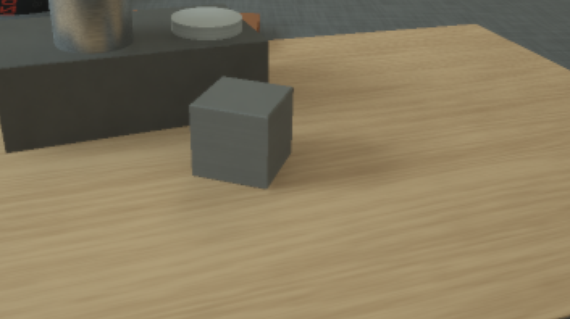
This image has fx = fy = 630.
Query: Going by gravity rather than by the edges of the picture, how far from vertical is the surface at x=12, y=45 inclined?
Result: 90 deg
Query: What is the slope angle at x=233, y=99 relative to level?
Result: 0 deg
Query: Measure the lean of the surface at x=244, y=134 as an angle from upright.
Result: 0 deg
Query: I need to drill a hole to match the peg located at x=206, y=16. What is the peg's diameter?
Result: 3.5 centimeters
